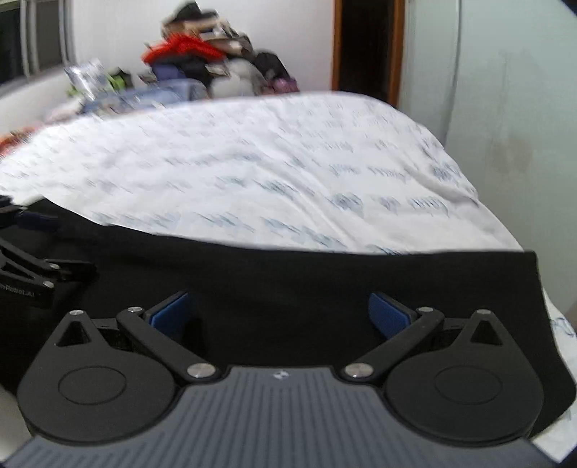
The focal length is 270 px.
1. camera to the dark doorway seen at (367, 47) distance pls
2.70 metres.
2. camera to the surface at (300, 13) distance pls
1.95 metres.
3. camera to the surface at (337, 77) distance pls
2.38 metres.
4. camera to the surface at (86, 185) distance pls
0.31 metres.
